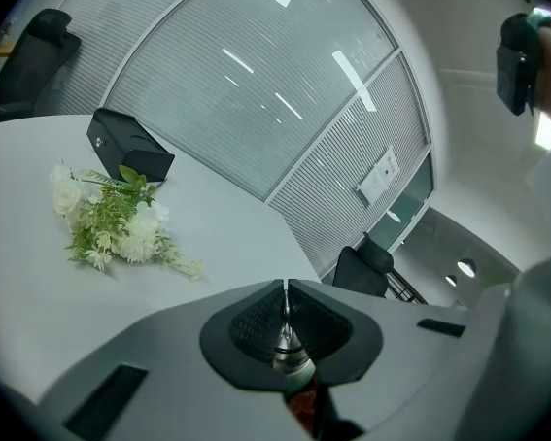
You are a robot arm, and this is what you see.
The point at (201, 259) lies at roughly 260 mm from the camera.
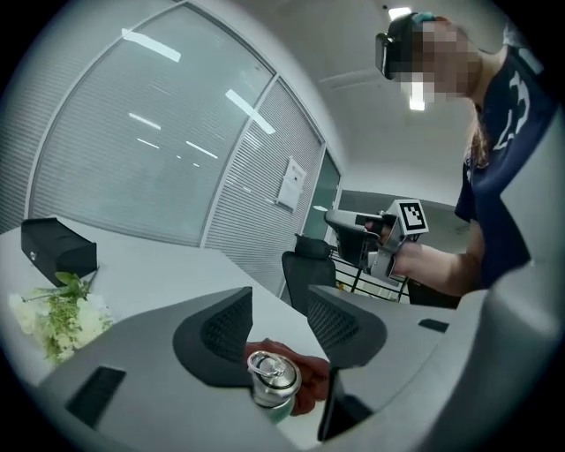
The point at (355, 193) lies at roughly 2418 mm from the camera.
